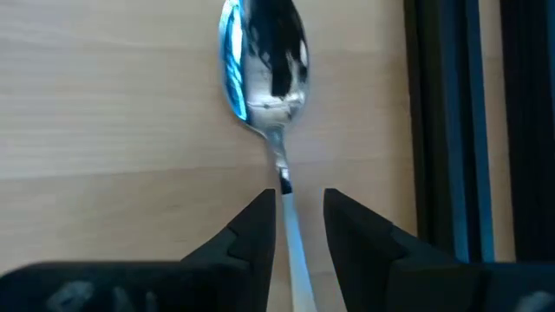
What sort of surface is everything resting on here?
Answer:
It's a light brown surface that looks like wood, with visible plank-like bands.
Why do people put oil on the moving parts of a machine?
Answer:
Oil reduces friction, so the parts move smoothly and wear out more slowly.
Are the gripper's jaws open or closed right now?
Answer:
The gripper's jaws are open, with a gap between them.
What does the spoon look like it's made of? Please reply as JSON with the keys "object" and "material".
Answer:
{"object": "spoon", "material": "shiny metal"}
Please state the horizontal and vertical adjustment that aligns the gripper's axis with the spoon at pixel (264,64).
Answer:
0.017 m to the left and 0.050 m up
